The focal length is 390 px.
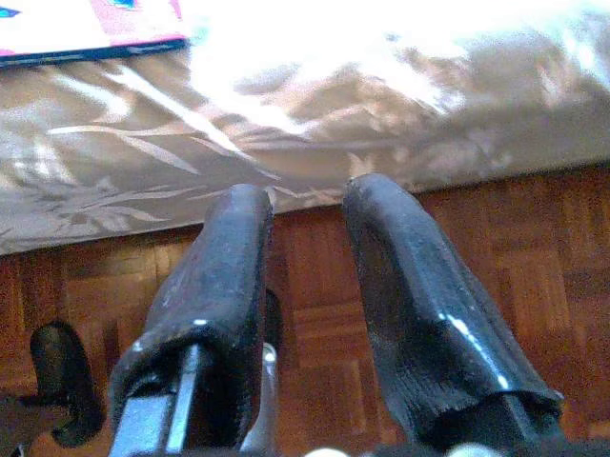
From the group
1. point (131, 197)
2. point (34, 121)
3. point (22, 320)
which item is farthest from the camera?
point (22, 320)

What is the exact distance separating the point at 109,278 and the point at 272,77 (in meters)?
0.545

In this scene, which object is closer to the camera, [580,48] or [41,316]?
[580,48]

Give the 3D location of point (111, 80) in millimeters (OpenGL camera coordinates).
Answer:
(-136, 102, -267)

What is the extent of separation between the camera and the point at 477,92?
0.317 meters

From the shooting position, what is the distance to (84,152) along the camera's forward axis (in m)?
0.292

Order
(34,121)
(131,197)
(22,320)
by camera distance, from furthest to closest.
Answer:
(22,320) > (131,197) > (34,121)

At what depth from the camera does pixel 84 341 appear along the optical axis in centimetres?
68.5

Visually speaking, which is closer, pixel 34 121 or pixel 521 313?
pixel 34 121

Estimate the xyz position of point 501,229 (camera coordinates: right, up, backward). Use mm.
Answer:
(374, -7, -726)

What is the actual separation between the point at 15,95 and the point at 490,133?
40.5 centimetres

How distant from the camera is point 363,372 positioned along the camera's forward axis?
2.313 feet

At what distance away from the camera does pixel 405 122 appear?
0.327 meters

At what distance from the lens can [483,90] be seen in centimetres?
31.7

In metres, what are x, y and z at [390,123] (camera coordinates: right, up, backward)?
(0.072, 0.087, -0.325)

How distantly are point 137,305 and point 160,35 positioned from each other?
540 millimetres

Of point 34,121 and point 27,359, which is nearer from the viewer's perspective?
point 34,121

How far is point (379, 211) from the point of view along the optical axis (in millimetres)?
76

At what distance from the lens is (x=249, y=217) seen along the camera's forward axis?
0.241ft

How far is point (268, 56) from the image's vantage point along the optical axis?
0.926ft

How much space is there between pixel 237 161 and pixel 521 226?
0.626 m

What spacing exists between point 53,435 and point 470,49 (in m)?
0.801

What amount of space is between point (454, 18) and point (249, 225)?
29.5 centimetres
